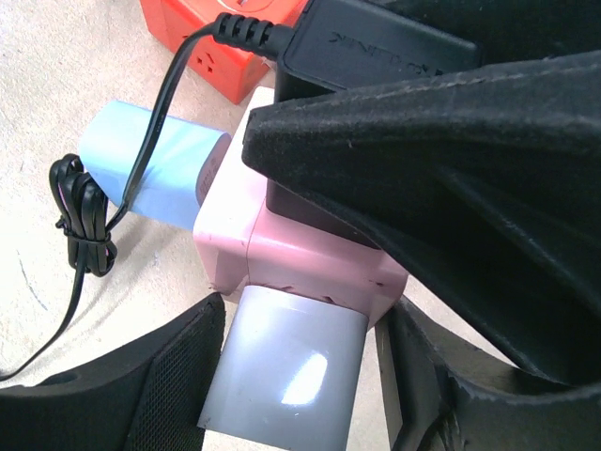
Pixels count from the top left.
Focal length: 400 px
The z-distance from the camera to the pink socket @ (299, 263) is 10.1 cm.
The picture puts the grey block @ (285, 376) at a depth of 10.5 cm.
The camera's distance to point (11, 146) comes out to 20.5 cm.
The range from the camera to point (429, 43) is 7.2 cm.
The camera is separated from point (247, 170) by 10.8 cm.
